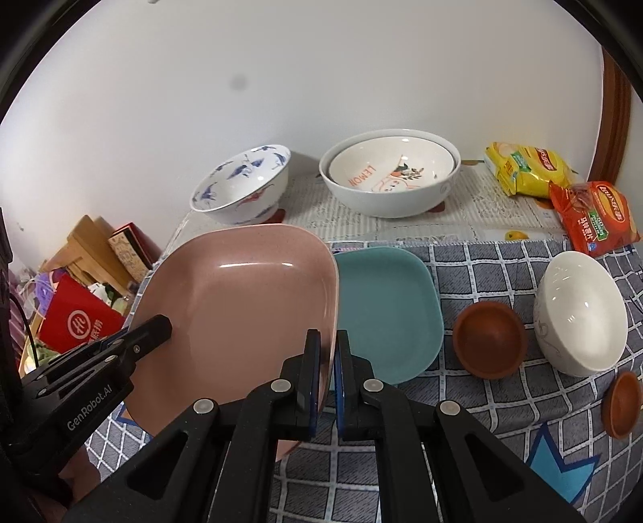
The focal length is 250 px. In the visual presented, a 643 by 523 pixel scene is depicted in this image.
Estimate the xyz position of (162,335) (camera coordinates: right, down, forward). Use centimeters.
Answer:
(-11.3, 4.2, 14.0)

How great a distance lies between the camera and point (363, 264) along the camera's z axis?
26.4cm

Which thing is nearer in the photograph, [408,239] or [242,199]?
[408,239]

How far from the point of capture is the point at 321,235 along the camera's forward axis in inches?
13.02

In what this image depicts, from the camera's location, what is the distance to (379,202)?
262 millimetres

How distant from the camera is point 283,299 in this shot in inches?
5.97

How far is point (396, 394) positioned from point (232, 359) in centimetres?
10.6

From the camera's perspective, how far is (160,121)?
0.352 metres

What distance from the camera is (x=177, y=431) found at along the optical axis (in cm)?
5.1

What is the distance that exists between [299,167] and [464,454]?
47.3cm

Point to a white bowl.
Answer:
(581, 314)

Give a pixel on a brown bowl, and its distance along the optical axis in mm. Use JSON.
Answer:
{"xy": [488, 340], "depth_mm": 181}

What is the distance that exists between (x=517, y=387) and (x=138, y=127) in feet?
2.451

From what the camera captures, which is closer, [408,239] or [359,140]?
[408,239]

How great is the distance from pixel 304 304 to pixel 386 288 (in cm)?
13.0

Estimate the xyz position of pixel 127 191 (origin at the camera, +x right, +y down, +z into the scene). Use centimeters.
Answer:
(-54.9, -22.8, 49.0)

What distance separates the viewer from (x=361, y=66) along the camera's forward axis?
0.278m

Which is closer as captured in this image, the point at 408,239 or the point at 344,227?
the point at 408,239

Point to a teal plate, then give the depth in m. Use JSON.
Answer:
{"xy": [390, 310], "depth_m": 0.237}

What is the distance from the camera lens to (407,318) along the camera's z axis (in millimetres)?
226
